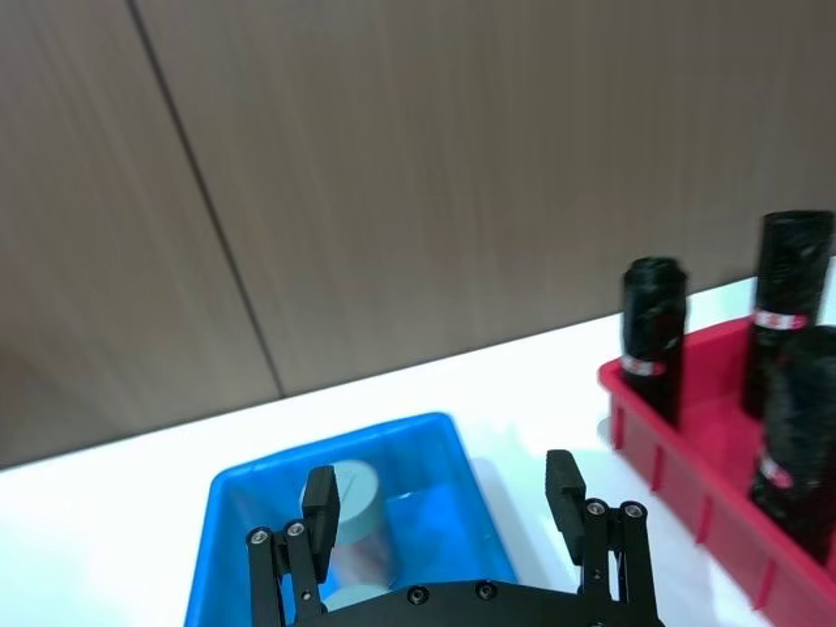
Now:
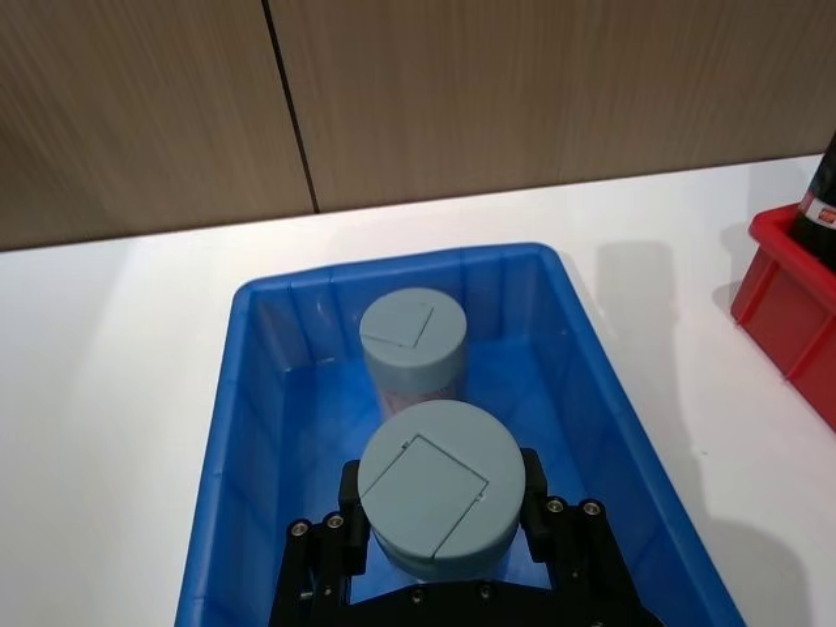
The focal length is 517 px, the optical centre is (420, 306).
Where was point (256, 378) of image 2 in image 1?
[228, 548]
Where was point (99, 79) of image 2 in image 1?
[108, 323]
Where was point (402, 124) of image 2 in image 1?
[342, 323]
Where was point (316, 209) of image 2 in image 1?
[282, 395]
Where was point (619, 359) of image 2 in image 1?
[524, 493]
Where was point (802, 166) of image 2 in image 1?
hidden
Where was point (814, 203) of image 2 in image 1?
[625, 356]
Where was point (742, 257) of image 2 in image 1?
hidden
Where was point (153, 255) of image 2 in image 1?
[147, 452]
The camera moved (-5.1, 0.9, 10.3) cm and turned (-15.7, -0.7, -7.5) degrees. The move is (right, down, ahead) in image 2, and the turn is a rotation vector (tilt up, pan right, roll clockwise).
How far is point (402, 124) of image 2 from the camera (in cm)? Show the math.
Same point in image 1: (342, 323)
Lens distortion: small
Without the rotation = (342, 323) rotated by (15.7, 0.7, 7.5) degrees = (354, 169)
Parallax in x = 354 − 402 = -48 px
Pixels from centre = 354 − 420 = -66 px
Depth = (focal length × move right − pixels from centre × move ahead) ÷ parallax = (517 × (-5.1) − (-66) × 10.3) ÷ (-48) = (-2636.7 − (-679.8)) ÷ (-48) = -1956.9 ÷ (-48) = 40.8 cm
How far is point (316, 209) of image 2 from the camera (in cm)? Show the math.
Same point in image 1: (282, 395)
Lens distortion: small
Without the rotation = (282, 395) rotated by (15.7, 0.7, 7.5) degrees = (288, 234)
Parallax in x = 288 − 316 = -28 px
Pixels from centre = 288 − 420 = -132 px
Depth = (focal length × move right − pixels from centre × move ahead) ÷ parallax = (517 × (-5.1) − (-132) × 10.3) ÷ (-28) = (-2636.7 − (-1359.6)) ÷ (-28) = -1277.1 ÷ (-28) = 45.6 cm
